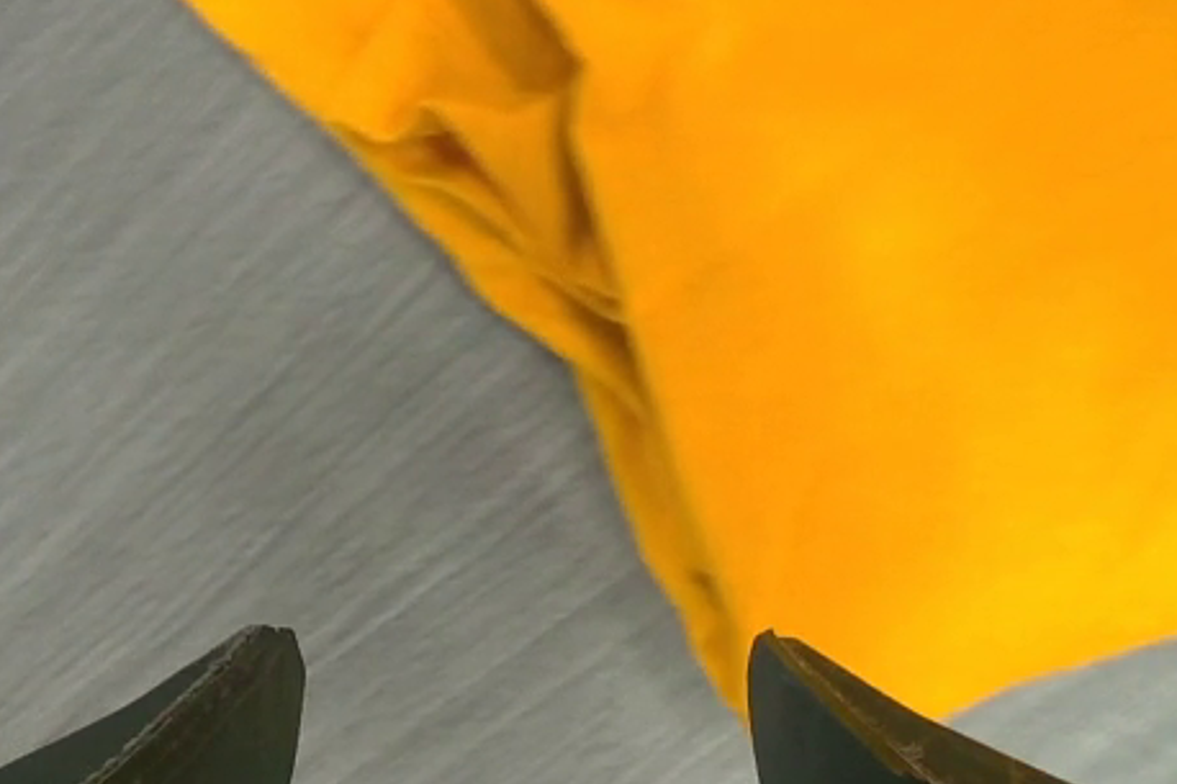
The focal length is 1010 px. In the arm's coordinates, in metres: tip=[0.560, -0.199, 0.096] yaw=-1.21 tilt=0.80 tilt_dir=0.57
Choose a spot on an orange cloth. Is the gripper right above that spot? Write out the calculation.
Orange cloth: pixel (934, 232)
Spot straight below the gripper: (595, 578)
Gap right in the image ≈ 0.061 m
Gap up in the image ≈ 0.066 m
Image right, in the arm's axes = (cos(yaw), sin(yaw)) = (cos(-1.21), sin(-1.21)) = (0.353, -0.936)
Image up, in the arm's axes = (-sin(yaw), cos(yaw)) = (0.936, 0.353)
Move = gap right · image right + gap up · image up = 0.061 · (0.353, -0.936) + 0.066 · (0.936, 0.353) = (0.083, -0.034) m
Target = tip + move = (0.560, -0.199) + (0.083, -0.034) = (0.643, -0.233) m
Distance to move = √(0.083² + (-0.034)²) = 0.090 m
Lined up (within 0.02 m)? 0.090 ≥ 0.02, so no
